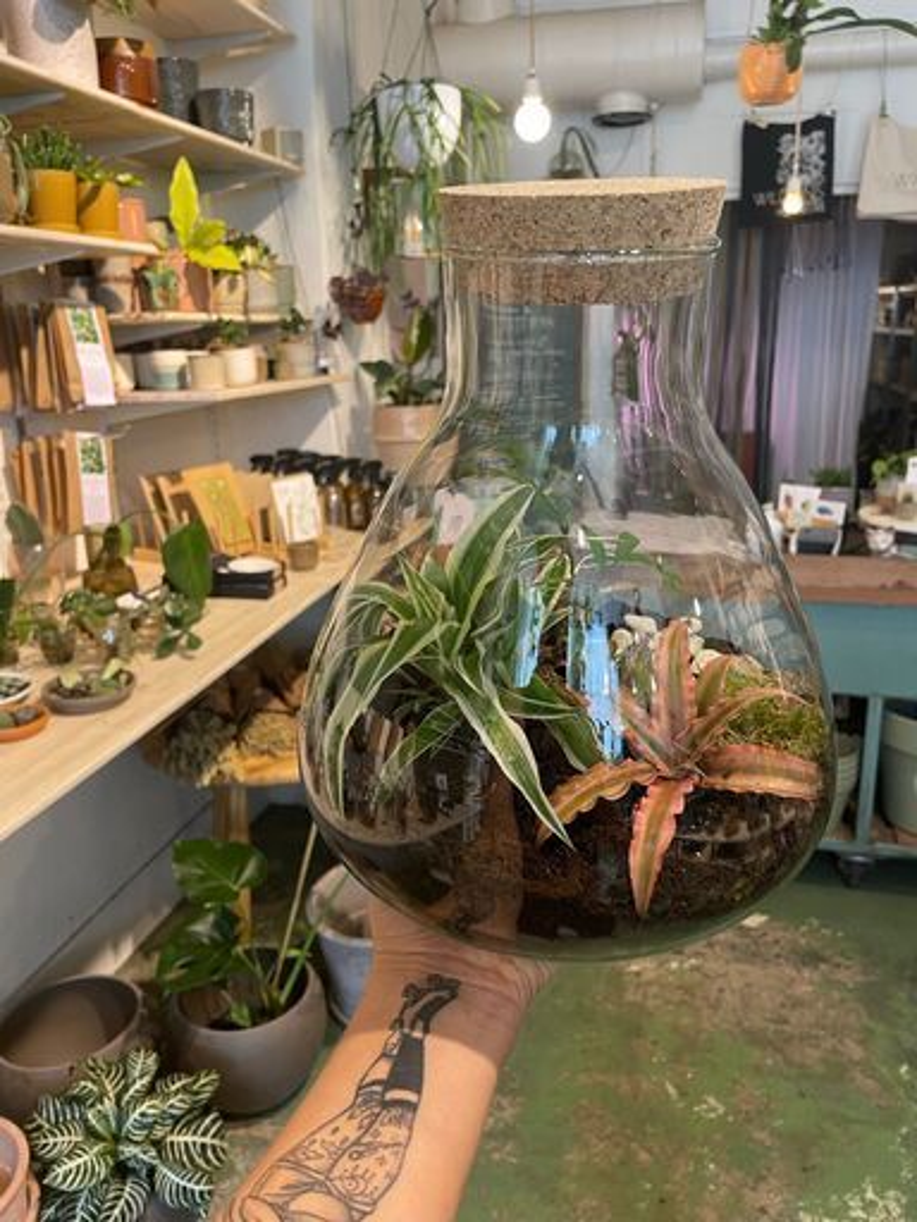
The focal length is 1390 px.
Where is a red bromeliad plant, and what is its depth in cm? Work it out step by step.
Location: (684, 755)
Edge pixels: (545, 834), (751, 686)
Apparent span = √((751 - 545)² + (834 - 686)²) = 254 px
Physical span ≈ 10.1 cm
Distance = focal length × physical span / apparent span = 1390 × 10.1 / 254 = 55.3 cm
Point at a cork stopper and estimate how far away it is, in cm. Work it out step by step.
Location: (593, 232)
Edge pixels: (442, 227), (715, 237)
Apparent span = √((715 - 442)² + (237 - 227)²) = 273 px
Physical span ≈ 10.3 cm
Distance = focal length × physical span / apparent span = 1390 × 10.3 / 273 = 52.4 cm
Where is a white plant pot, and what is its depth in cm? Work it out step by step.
Location: (342, 936)
Edge pixels: (335, 867), (349, 1017)
Apparent span = √((349 - 335)² + (1017 - 867)²) = 151 px
Physical span ≈ 16.8 cm
Distance = focal length × physical span / apparent span = 1390 × 16.8 / 151 = 154.6 cm
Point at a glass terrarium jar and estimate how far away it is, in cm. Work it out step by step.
Location: (574, 609)
Edge pixels: (567, 953), (581, 187)
Apparent span = √((581 - 567)² + (953 - 187)²) = 766 px
Physical span ≈ 31.1 cm
Distance = focal length × physical span / apparent span = 1390 × 31.1 / 766 = 56.4 cm
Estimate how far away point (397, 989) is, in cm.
69.7
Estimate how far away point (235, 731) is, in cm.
150.9
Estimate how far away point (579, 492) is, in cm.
57.9
